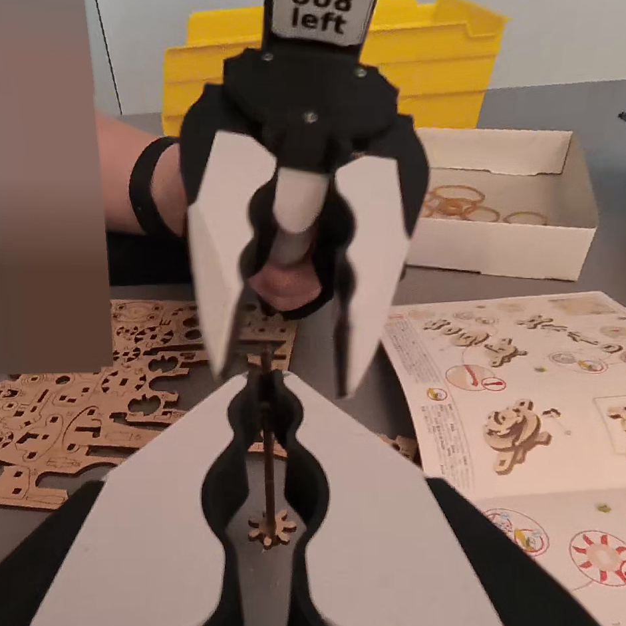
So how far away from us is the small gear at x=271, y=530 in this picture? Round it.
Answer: 0.19m
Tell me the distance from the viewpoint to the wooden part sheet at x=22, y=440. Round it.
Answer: 0.24m
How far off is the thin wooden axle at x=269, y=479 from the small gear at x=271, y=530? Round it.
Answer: 0.03m
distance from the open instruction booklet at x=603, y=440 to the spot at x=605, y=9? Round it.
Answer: 3.10m
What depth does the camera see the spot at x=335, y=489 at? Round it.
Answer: 0.09m
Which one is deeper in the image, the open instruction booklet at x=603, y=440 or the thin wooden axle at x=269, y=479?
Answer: the open instruction booklet
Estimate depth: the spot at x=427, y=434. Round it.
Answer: 0.22m
